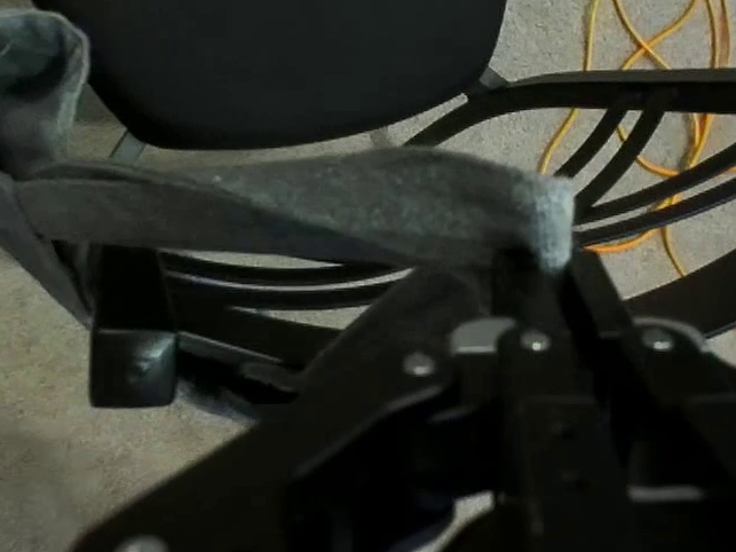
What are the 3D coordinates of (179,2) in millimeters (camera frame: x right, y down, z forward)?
(-152, -221, 675)

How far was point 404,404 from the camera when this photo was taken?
0.114 m

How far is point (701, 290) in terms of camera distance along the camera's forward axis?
0.397 meters

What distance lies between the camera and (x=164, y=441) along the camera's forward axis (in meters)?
1.243

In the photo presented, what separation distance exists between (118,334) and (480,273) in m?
0.133

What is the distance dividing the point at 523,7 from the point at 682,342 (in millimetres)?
1379

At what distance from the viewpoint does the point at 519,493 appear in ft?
0.297

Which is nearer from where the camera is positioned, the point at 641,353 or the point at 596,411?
the point at 596,411

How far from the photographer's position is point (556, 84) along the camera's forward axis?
2.350 ft

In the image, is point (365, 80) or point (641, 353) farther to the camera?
point (365, 80)

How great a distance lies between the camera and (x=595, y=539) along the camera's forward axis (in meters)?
0.080

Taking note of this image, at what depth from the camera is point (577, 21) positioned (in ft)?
4.708

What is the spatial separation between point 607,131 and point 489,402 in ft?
1.949

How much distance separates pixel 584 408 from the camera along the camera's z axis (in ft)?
0.343

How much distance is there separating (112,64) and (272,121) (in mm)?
135

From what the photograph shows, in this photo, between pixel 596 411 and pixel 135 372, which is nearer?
pixel 596 411

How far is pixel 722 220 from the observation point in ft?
4.992

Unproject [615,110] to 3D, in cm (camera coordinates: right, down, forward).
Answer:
(19.7, -13.2, 65.7)

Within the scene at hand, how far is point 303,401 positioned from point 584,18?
145.4 cm

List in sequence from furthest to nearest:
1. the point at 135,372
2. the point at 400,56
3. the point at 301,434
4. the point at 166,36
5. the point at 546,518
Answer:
the point at 400,56 > the point at 166,36 > the point at 135,372 > the point at 301,434 > the point at 546,518

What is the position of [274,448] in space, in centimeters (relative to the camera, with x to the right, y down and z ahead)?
(-1.1, 2.1, 10.5)

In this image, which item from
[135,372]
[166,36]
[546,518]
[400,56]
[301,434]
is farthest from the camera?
[400,56]

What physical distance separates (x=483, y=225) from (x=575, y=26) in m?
1.371
